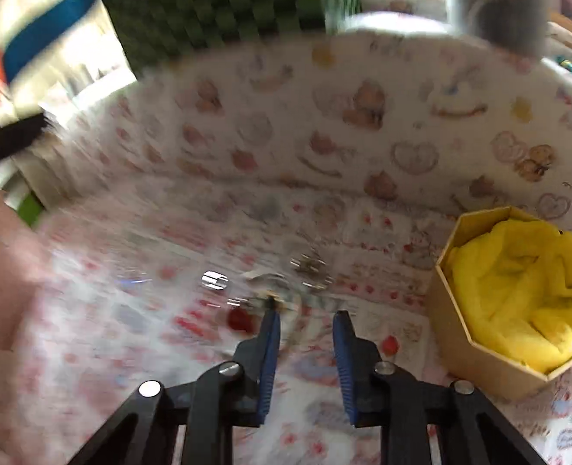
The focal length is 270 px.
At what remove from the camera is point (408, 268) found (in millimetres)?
170

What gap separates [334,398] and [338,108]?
185mm

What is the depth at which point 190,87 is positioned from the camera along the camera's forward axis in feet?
0.651

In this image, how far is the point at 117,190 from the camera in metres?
0.335

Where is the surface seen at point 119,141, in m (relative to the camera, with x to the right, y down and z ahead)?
(-0.228, -0.127, 0.296)

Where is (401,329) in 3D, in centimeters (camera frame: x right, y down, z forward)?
(6.9, 5.8, 14.2)

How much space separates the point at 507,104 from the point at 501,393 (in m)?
0.174

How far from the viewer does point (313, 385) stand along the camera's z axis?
13.1 centimetres

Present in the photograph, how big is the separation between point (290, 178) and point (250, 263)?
0.304 ft

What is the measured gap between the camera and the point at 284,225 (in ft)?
0.710

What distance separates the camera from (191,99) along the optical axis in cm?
20.9

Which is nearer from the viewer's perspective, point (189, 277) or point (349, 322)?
point (349, 322)

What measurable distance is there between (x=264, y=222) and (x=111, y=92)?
0.250m

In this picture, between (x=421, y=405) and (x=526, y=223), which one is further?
(x=526, y=223)

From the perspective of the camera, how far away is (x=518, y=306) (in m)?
0.113

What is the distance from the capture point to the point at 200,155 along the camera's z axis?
0.262 m

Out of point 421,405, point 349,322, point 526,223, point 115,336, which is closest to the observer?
point 421,405

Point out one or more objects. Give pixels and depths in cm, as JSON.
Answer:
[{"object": "open gold octagonal cardboard box", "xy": [472, 348], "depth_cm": 9.1}, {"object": "red heart pendant", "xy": [238, 319], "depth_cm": 16.7}]
